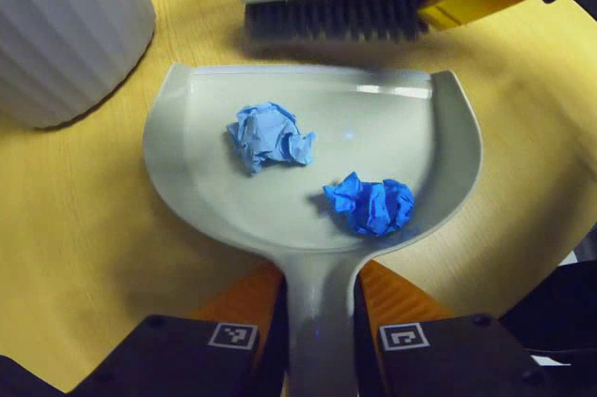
> With y growing downward, would a filter keeping objects whose y is greater than the y of the grey dustpan keep the dark blue paper ball?
yes
> If the left half of the photo were blacked out, could you still see the grey dustpan?
yes
> Ignoring the half of the frame that the grey dustpan is missing from, which half remains to look at, right or left?
right
